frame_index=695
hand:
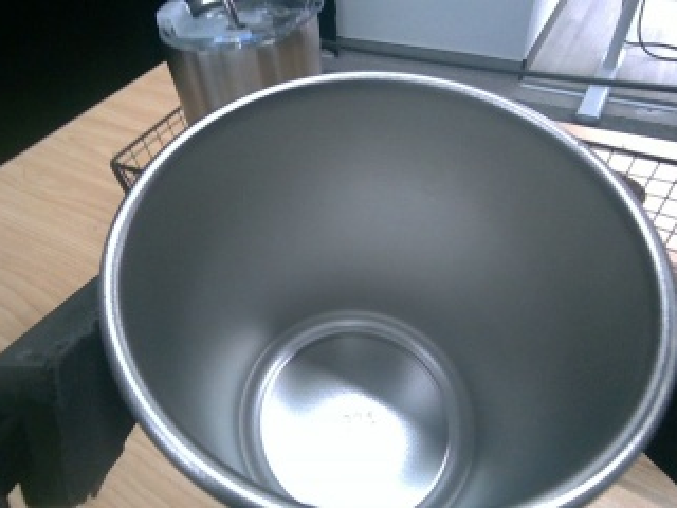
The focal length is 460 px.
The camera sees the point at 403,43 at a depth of 1.857 metres.
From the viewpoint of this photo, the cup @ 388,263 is 0.112 metres away.
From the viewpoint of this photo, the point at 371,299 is 0.119 metres away.
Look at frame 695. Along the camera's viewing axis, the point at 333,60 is 1.931 metres out.
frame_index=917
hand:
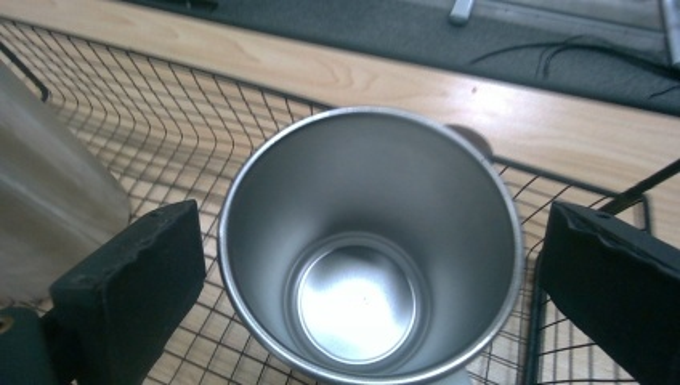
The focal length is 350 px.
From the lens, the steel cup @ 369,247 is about 0.147 metres away.
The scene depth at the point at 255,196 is 0.113 metres.
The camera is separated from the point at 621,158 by 0.239 metres.
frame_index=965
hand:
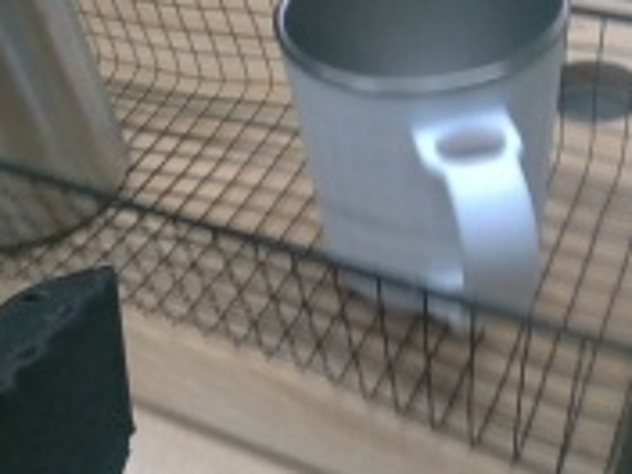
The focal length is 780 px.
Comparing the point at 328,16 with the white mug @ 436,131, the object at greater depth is the point at 328,16.
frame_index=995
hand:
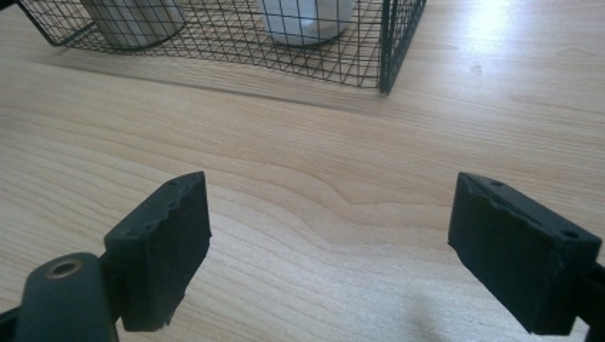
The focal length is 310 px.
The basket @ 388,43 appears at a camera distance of 0.185 metres.
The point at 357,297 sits 0.140 metres from the camera.
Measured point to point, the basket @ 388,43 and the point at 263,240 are 0.136 metres apart.
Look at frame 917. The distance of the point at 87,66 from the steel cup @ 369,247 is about 0.297 metres.
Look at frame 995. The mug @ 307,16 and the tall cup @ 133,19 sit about 0.175 metres from each other.
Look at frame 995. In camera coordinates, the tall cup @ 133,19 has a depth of 0.295 metres.
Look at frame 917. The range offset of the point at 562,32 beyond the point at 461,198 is 1.207 metres.
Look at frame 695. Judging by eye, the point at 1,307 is 0.339 metres from the camera.
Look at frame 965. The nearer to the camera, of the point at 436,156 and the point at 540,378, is the point at 436,156.
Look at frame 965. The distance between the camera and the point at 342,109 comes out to 0.214 metres.
